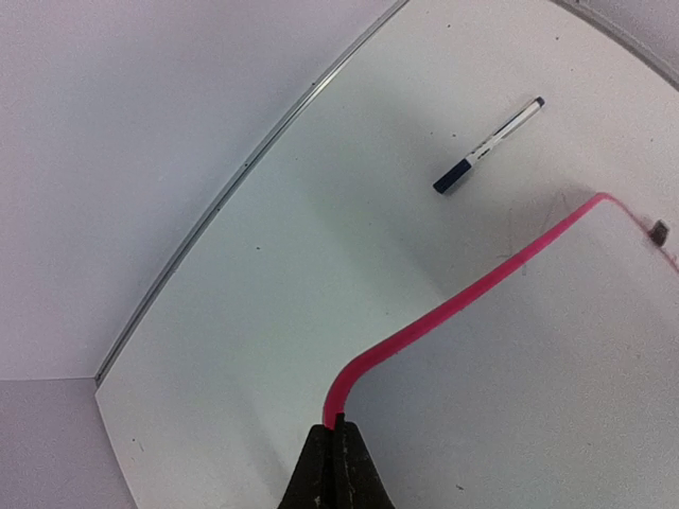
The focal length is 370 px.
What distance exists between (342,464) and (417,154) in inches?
13.19

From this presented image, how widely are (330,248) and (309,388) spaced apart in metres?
0.160

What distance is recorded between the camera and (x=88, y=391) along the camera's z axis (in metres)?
0.731

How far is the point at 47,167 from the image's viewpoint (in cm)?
33.8

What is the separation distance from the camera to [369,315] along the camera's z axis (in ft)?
1.205

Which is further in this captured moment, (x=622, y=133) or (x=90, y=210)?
(x=90, y=210)

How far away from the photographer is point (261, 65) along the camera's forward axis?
0.403 meters

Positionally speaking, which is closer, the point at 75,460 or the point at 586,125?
the point at 586,125

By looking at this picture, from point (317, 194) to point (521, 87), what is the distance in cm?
25.5

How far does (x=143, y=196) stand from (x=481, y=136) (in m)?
0.434

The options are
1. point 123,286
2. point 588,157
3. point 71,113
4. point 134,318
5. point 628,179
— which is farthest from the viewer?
point 134,318

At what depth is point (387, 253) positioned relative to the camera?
36.5 cm

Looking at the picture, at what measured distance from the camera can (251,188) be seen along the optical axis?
1.587 feet

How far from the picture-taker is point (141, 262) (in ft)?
1.841

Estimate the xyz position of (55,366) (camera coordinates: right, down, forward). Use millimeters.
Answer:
(-621, 251, 636)

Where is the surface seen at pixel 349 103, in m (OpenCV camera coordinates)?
(0.022, -0.183, 0.415)

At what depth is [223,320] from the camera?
0.482 metres
